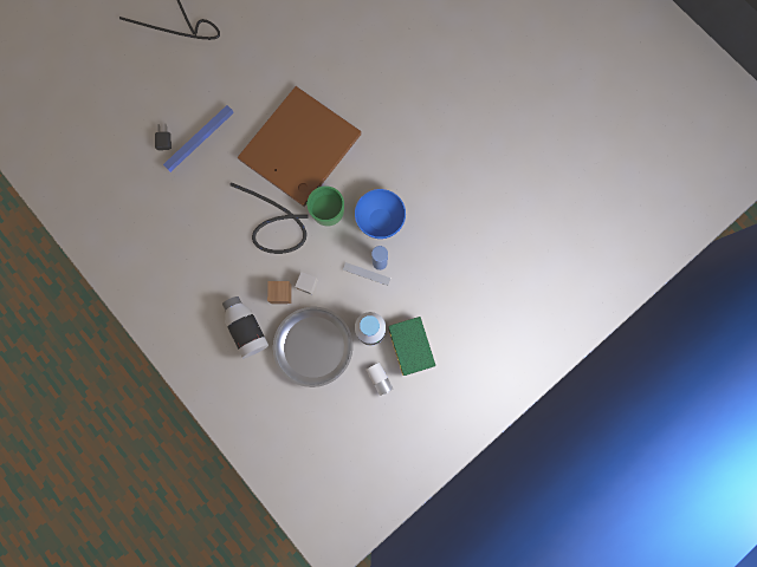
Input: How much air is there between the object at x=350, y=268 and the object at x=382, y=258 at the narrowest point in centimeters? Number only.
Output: 0.7
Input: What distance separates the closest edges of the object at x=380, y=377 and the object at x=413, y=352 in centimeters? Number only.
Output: 2.4
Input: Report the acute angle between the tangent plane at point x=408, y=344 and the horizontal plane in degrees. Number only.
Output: 0
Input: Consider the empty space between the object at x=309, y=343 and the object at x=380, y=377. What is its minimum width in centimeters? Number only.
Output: 3.0
